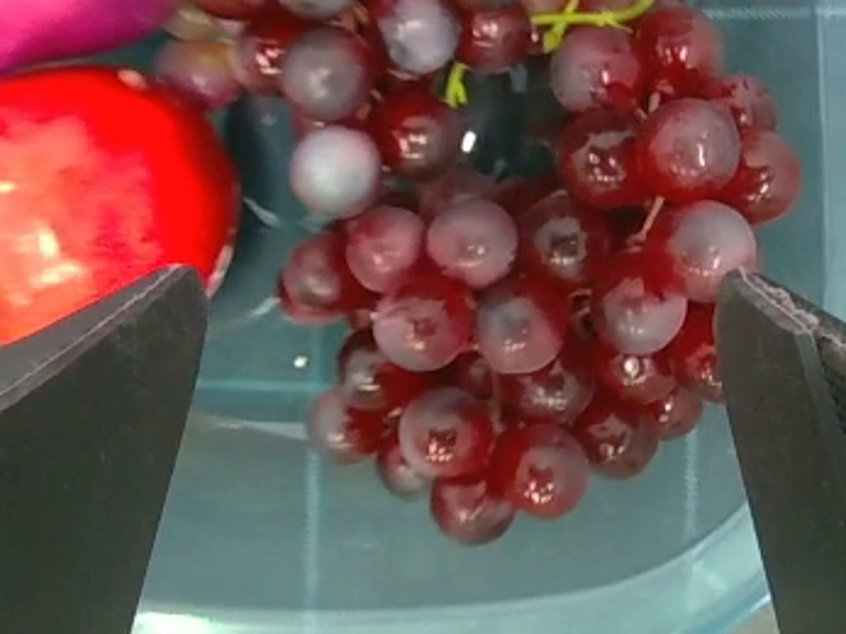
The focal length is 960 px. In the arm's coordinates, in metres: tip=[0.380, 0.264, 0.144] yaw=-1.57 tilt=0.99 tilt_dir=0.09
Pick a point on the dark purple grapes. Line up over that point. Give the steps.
Dark purple grapes: at (493, 230)
Going straight down, the gripper lands at: (495, 292)
Error right in the image: about -0.001 m
Error up in the image: about 0.014 m
Image right, in the arm's axes = (cos(yaw), sin(yaw)) = (cos(-1.57), sin(-1.57)) = (0.001, -1.000)
Image up, in the arm's axes = (-sin(yaw), cos(yaw)) = (1.000, 0.001)
Move = error right * image right + error up * image up = -0.001 * (0.001, -1.000) + 0.014 * (1.000, 0.001) = (0.014, 0.001) m
Target = tip + move = (0.380, 0.264) + (0.014, 0.001) = (0.394, 0.265) m
Distance to move = sqrt(0.014^2 + 0.001^2) = 0.014 m
Lined up before the move (within 0.02 m)? 0.014 < 0.02, so yes
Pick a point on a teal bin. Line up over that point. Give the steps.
Teal bin: at (418, 608)
Going straight down, the gripper lands at: (495, 292)
Error right in the image: about -0.016 m
Error up in the image: about -0.065 m
Image right, in the arm's axes = (cos(yaw), sin(yaw)) = (cos(-1.57), sin(-1.57)) = (0.001, -1.000)
Image up, in the arm's axes = (-sin(yaw), cos(yaw)) = (1.000, 0.001)
Move = error right * image right + error up * image up = -0.016 * (0.001, -1.000) + (-0.065) * (1.000, 0.001) = (-0.065, 0.016) m
Target = tip + move = (0.380, 0.264) + (-0.065, 0.016) = (0.315, 0.280) m
Distance to move = sqrt((-0.065)^2 + 0.016^2) = 0.067 m
Lined up before the move (within 0.02 m)? 0.067 >= 0.02, so no
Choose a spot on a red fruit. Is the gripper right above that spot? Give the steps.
Red fruit: at (79, 193)
Going straight down, the gripper lands at: (495, 292)
Error right in the image: about -0.096 m
Error up in the image: about 0.022 m
Image right, in the arm's axes = (cos(yaw), sin(yaw)) = (cos(-1.57), sin(-1.57)) = (0.001, -1.000)
Image up, in the arm's axes = (-sin(yaw), cos(yaw)) = (1.000, 0.001)
Move = error right * image right + error up * image up = -0.096 * (0.001, -1.000) + 0.022 * (1.000, 0.001) = (0.022, 0.096) m
Target = tip + move = (0.380, 0.264) + (0.022, 0.096) = (0.402, 0.360) m
Distance to move = sqrt(0.022^2 + 0.096^2) = 0.098 m
Lined up (within 0.02 m)? 0.098 >= 0.02, so no
